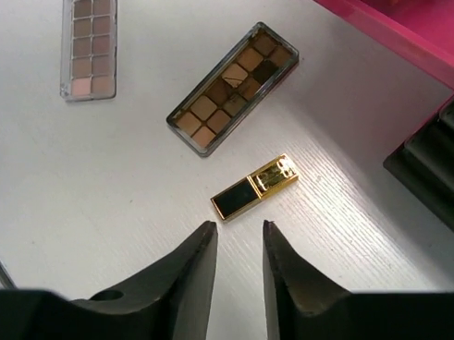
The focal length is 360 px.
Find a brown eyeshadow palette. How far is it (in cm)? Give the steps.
Pixel: (261, 59)
Edge pixels: (184, 139), (281, 38)
Apparent size = sqrt((281 - 184)^2 + (139 - 38)^2) = 140 px
Physical size: about 13.0 cm
Depth = focal length * physical size / apparent size = 360 * 13.0 / 140 = 33.4 cm
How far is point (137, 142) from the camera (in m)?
0.341
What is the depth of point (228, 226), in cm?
32.1
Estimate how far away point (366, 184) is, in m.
0.313
